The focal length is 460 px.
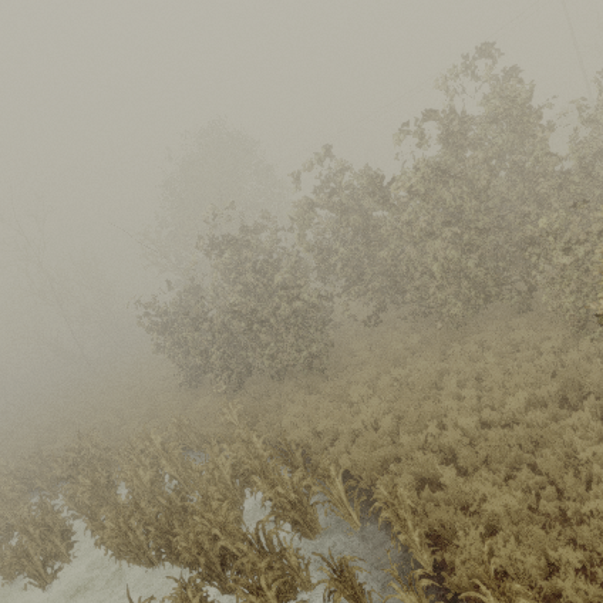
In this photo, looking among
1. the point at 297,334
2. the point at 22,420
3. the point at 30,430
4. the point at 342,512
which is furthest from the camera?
the point at 22,420

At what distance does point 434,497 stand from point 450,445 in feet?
4.45

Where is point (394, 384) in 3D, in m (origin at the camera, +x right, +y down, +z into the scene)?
(2.66, 2.37, 13.01)

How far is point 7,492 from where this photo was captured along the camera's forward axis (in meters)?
17.2

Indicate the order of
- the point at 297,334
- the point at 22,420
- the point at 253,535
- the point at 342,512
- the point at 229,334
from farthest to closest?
the point at 22,420, the point at 229,334, the point at 297,334, the point at 342,512, the point at 253,535

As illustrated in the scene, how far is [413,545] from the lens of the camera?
713 centimetres

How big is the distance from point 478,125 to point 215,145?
25.4m

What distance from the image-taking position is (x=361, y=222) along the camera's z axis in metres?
15.6

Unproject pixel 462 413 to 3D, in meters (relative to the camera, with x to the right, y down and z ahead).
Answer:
(3.56, 2.46, 10.03)

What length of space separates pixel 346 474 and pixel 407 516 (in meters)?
3.34

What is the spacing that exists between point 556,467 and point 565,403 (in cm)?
203

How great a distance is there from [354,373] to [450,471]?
23.0 feet

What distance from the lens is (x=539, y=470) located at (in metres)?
8.26

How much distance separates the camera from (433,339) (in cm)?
1526

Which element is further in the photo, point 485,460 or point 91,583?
point 91,583

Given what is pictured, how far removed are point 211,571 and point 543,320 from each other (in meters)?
10.1

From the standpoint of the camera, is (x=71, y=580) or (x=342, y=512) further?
(x=71, y=580)

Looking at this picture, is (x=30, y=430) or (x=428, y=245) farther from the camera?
(x=30, y=430)

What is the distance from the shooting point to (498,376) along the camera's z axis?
10600mm

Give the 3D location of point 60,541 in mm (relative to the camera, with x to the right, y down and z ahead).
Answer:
(-6779, 6733, 12927)
